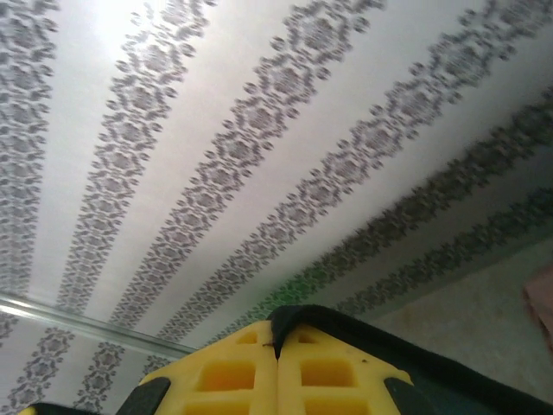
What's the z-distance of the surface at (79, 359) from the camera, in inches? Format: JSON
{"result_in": 34.4}
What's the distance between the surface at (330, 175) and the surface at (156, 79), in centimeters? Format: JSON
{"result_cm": 25.2}
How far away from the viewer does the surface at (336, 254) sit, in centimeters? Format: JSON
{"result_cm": 61.0}
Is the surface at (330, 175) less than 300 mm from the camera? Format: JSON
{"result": false}
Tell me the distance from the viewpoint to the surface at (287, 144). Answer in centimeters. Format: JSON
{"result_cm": 44.4}
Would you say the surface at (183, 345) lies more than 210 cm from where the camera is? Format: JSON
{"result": false}
